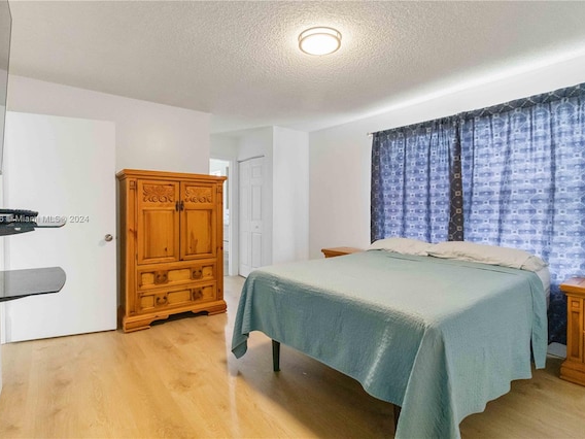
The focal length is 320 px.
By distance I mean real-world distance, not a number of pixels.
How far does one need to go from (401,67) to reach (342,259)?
1692 millimetres

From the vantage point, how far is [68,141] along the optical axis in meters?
2.77

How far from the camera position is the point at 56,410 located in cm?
178

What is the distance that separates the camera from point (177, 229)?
3.23 m

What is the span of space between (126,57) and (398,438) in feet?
9.76

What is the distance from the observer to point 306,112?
3914 millimetres

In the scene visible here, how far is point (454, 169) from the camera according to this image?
10.5ft

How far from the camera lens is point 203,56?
2442 mm

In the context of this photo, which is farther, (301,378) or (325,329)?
(301,378)

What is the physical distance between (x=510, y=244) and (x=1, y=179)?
430 cm

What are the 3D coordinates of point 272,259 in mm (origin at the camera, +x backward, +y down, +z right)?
(-4639, 578, -296)

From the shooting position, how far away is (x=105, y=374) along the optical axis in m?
2.17

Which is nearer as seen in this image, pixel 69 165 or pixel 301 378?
pixel 301 378

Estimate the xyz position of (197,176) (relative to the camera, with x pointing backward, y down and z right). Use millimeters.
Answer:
(-3328, -449, -1003)

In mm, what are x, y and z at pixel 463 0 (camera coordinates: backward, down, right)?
(-1822, -1237, 968)

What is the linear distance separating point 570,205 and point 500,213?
0.48 metres

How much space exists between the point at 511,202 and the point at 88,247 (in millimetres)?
3807

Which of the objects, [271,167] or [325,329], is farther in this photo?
[271,167]

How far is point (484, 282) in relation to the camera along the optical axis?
1.95 metres

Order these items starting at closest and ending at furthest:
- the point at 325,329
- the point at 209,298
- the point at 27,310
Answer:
the point at 325,329
the point at 27,310
the point at 209,298

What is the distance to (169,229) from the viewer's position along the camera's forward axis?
3173 millimetres

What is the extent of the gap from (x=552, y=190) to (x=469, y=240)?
771mm

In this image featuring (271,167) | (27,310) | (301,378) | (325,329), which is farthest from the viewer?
(271,167)
